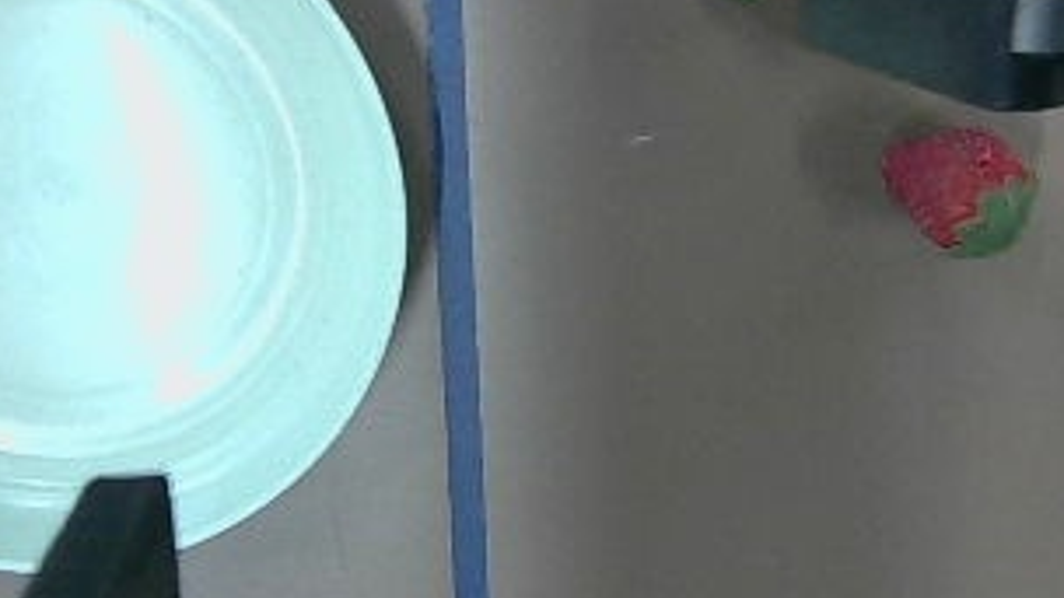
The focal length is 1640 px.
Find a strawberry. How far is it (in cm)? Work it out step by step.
Location: (964, 183)
Edges: (918, 141), (1014, 237)
Span in pixels = sqrt((1014 - 918)**2 + (237 - 141)**2) = 136 px
Physical span ~ 3.4 cm
Depth = focal length * physical span / span in pixels = 1640 * 3.4 / 136 = 41.0 cm
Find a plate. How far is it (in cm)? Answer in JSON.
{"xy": [15, 173], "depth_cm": 43.0}
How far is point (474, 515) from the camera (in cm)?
45.8
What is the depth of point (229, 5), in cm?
41.3
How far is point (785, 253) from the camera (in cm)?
43.7
